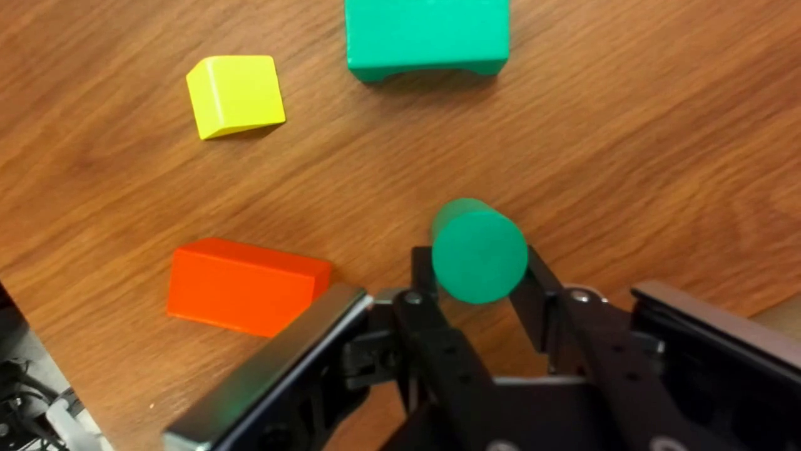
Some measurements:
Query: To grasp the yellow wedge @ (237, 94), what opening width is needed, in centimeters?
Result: 3.9
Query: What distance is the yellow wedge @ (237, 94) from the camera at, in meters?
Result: 0.189
